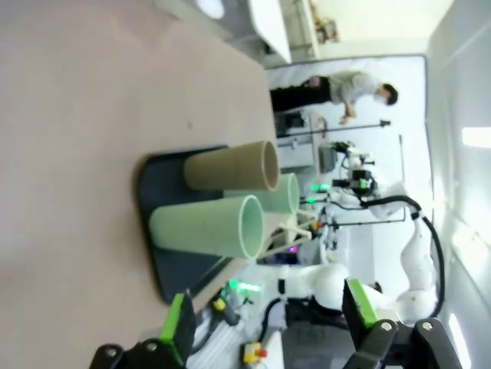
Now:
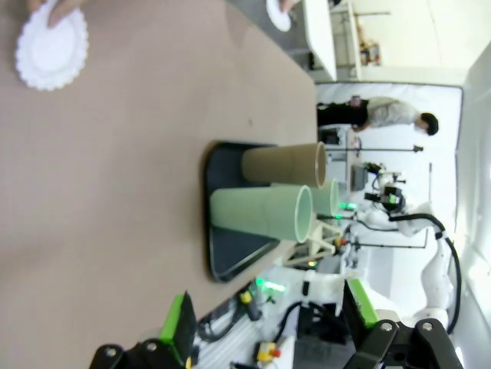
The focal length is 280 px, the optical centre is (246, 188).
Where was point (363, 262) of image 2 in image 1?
[342, 243]
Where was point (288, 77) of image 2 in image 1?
[232, 68]
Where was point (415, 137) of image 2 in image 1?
[381, 112]
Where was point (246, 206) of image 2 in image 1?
[187, 225]
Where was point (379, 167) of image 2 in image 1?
[347, 146]
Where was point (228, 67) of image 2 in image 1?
[156, 69]
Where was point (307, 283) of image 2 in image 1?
[282, 280]
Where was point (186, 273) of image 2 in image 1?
[136, 303]
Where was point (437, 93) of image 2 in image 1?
[400, 64]
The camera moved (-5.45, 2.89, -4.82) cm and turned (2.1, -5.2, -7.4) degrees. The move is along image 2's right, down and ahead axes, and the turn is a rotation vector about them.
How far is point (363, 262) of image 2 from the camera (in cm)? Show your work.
Same point in image 1: (342, 243)
Lens distortion: too large to triangulate
Depth ≈ 246.7 cm
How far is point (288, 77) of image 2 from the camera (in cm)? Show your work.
Same point in image 1: (232, 68)
Lens distortion: too large to triangulate
Depth ≈ 79.3 cm
